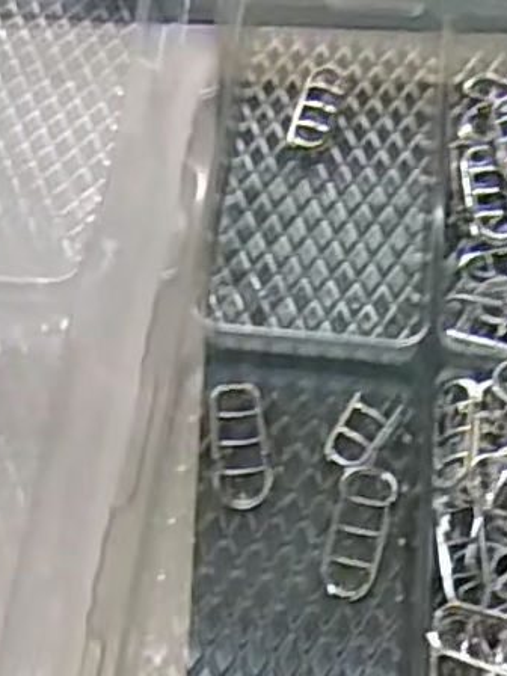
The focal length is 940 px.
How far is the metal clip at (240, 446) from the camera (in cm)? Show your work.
Edge pixels: (234, 382), (246, 511)
True size ≈ 5.2 cm
Size in the image = √((246 − 234)² + (511 − 382)²) = 130 px
Depth = focal length × true size / size in the image = 940 × 5.2 / 130 = 37.6 cm
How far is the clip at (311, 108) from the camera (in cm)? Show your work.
Edge pixels: (331, 67), (302, 149)
True size ≈ 4.4 cm
Size in the image = √((331 − 302)² + (149 − 67)²) = 87 px
Depth = focal length × true size / size in the image = 940 × 4.4 / 87 = 47.5 cm
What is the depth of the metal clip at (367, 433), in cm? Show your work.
Edge pixels: (397, 402), (354, 466)
True size ≈ 3.2 cm
Size in the image = √((397 − 354)² + (466 − 402)²) = 77 px
Depth = focal length × true size / size in the image = 940 × 3.2 / 77 = 39.1 cm
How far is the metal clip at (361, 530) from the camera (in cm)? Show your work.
Edge pixels: (374, 466), (343, 599)
True size ≈ 5.3 cm
Size in the image = √((374 − 343)² + (599 − 466)²) = 137 px
Depth = focal length × true size / size in the image = 940 × 5.3 / 137 = 36.4 cm
